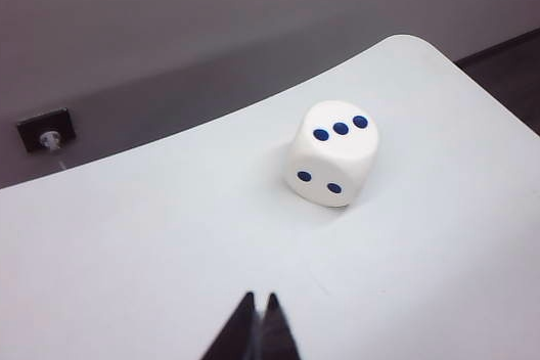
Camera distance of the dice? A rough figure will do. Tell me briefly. Depth: 44 cm.
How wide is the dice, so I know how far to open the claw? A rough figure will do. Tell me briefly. Best guess: 8 cm.
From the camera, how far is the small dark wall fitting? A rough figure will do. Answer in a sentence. I'd say 86 cm.
